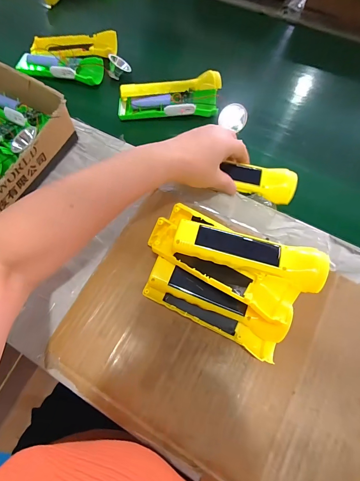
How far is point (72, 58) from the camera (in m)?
0.499
